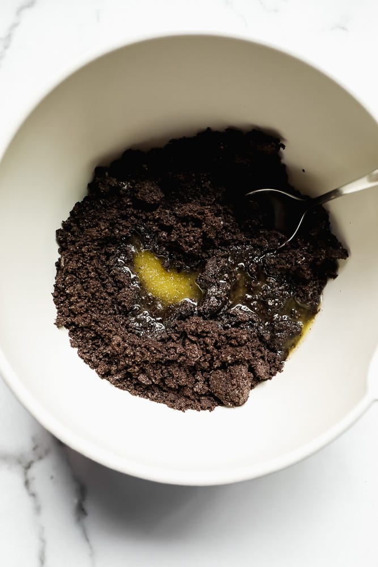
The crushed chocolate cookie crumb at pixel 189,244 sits 15.4 inches from the camera.
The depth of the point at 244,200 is 15.6 inches.
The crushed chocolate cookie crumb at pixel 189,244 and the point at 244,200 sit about 1.6 inches from each other.
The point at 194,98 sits 14.7 inches from the camera.
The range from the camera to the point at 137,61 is 13.8 inches.
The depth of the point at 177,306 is 15.6 inches.
